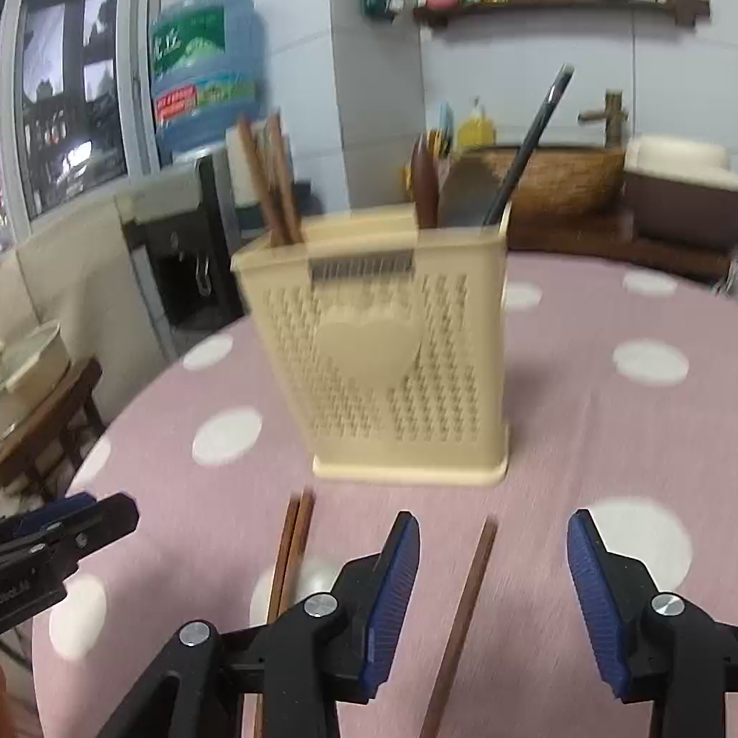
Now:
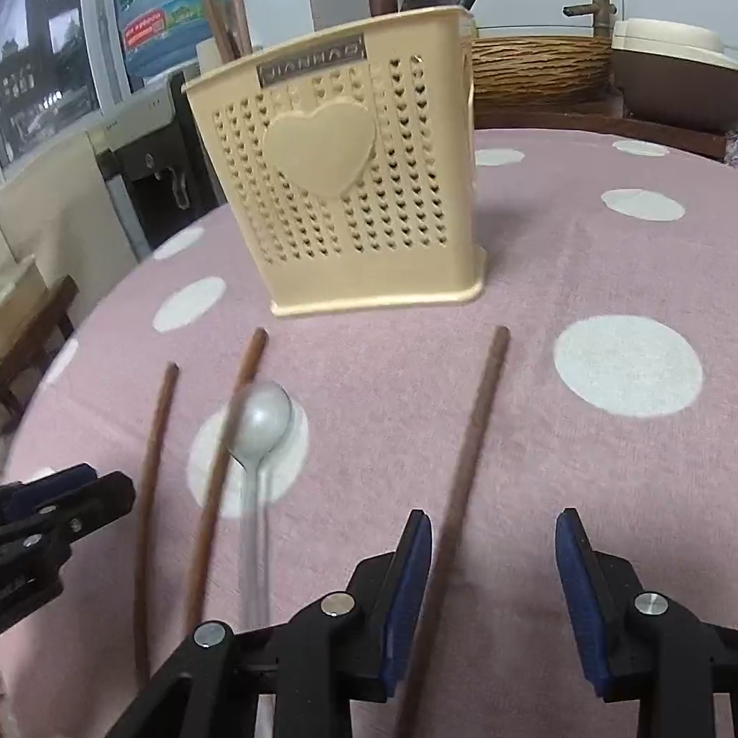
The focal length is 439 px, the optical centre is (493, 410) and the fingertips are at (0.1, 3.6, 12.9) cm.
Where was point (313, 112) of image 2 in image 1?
[364, 316]
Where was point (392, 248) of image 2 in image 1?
[430, 435]
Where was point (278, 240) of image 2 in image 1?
[323, 412]
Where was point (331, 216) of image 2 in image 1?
[376, 403]
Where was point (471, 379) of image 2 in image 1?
[498, 564]
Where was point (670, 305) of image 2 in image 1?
[670, 485]
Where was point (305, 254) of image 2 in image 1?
[349, 430]
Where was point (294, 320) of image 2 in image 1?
[336, 485]
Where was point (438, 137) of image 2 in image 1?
[477, 346]
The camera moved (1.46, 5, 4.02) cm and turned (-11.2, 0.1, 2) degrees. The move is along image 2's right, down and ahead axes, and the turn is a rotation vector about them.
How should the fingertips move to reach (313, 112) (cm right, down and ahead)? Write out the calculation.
In image 1: (364, 316)
Lens distortion: too large to triangulate
Depth by eye: about 15.0 cm
Right of the camera: about -8.0 cm
Down from the camera: about -13.3 cm
Offset = (right, down, depth) - fingertips = (-8.0, -13.3, 15.0) - (0.1, 3.6, 12.9) = (-8.1, -16.9, 2.1) cm
Between the fingers? no
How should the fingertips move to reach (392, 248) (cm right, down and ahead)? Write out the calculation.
In image 1: (430, 435)
Lens distortion: too large to triangulate
Depth by eye: about 21.1 cm
Right of the camera: about -5.2 cm
Down from the camera: about -8.3 cm
Offset = (right, down, depth) - fingertips = (-5.2, -8.3, 21.1) - (0.1, 3.6, 12.9) = (-5.3, -11.9, 8.2) cm
Between the fingers? no
